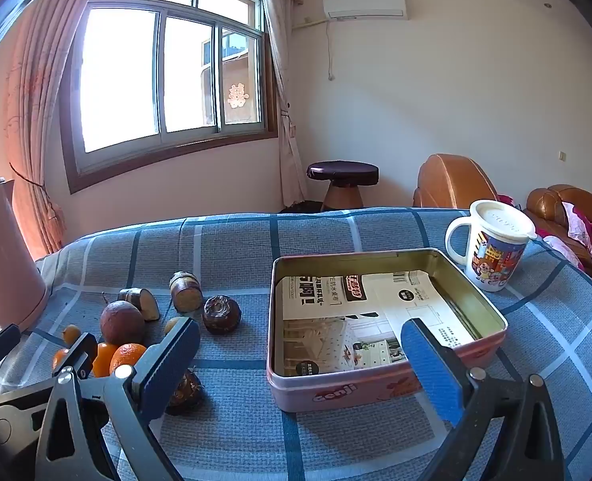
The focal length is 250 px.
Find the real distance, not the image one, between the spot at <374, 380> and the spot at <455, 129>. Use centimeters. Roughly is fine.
That's roughly 242 centimeters.
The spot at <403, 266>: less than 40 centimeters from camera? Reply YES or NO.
YES
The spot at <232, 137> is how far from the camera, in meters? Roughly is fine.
Roughly 1.63 meters from the viewpoint.
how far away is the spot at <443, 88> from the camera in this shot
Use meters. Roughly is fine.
1.62 meters, roughly.
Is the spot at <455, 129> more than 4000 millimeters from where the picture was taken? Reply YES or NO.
NO
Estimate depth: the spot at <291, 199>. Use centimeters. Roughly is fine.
I'd say 243 centimeters.
